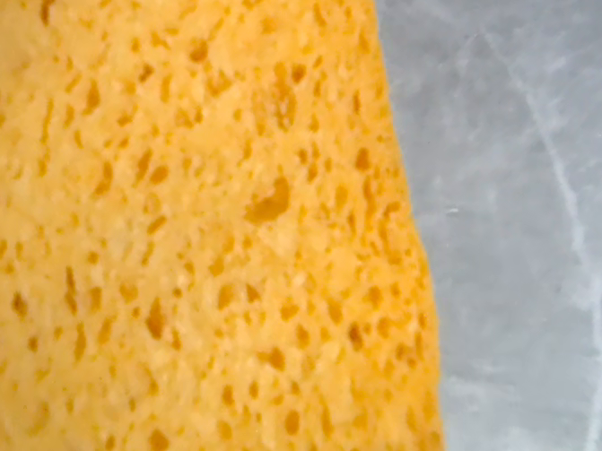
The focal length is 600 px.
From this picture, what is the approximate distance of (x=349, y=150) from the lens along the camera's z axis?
0.08m

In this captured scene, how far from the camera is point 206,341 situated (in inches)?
2.85

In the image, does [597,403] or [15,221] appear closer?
[15,221]

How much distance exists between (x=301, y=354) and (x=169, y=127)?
0.102 ft

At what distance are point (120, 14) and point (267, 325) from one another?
41 millimetres

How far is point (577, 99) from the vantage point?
0.12 meters

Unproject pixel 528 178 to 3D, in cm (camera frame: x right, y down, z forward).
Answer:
(4.1, -0.8, 12.1)

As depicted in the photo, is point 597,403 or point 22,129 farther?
point 597,403

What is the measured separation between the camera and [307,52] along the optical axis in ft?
0.26

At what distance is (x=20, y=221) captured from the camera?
0.07 meters

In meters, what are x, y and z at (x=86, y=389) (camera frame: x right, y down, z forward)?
(-0.026, 0.018, 0.069)

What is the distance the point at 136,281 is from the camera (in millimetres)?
72

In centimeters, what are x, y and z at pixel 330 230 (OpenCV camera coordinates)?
(0.3, 0.1, 7.7)

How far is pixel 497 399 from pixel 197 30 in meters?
0.08

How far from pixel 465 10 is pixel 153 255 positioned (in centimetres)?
8.1

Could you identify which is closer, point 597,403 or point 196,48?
point 196,48

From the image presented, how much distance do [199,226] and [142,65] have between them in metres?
0.02

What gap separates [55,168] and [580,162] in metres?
0.10

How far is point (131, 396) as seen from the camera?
7.0 cm

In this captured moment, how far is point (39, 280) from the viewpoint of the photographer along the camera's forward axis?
7.1 cm

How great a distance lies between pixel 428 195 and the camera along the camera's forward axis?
0.12 meters
